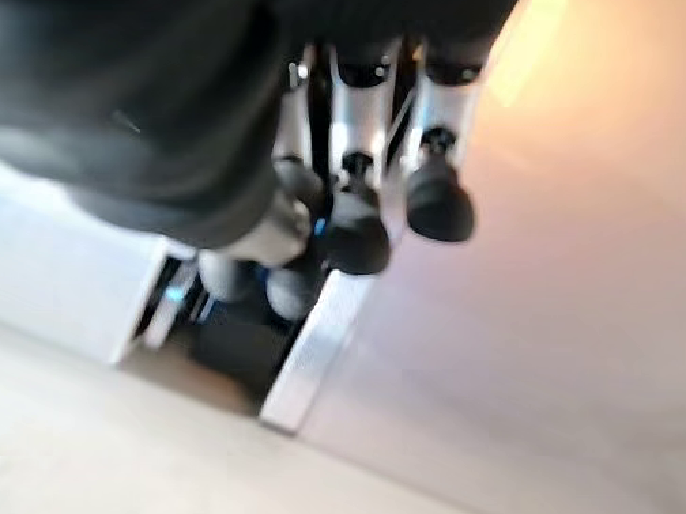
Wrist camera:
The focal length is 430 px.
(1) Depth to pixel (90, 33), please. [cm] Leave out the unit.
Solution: 4.2
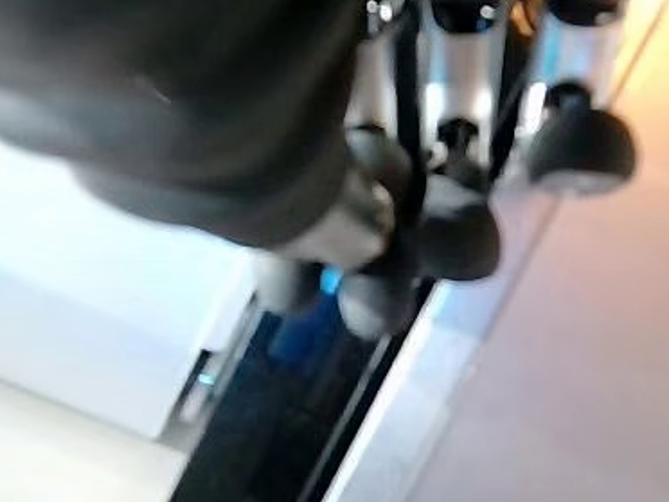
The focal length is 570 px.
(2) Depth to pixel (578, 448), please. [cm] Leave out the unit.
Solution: 15.1
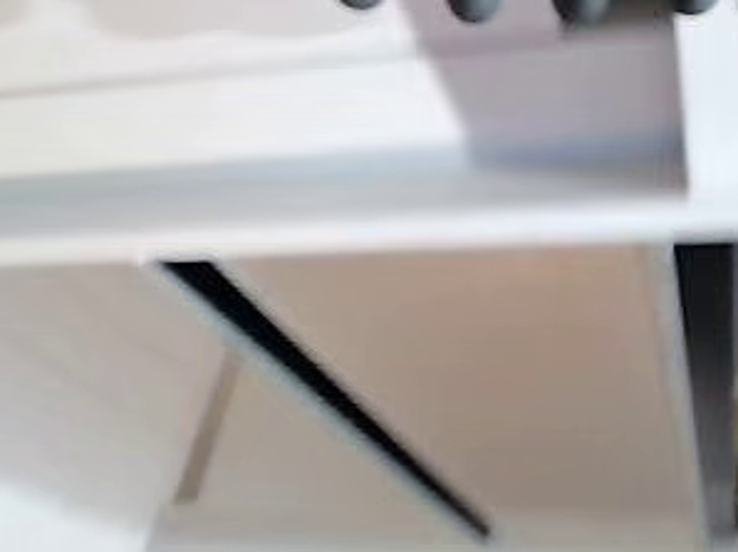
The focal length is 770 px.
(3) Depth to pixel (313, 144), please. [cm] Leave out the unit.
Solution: 26.4
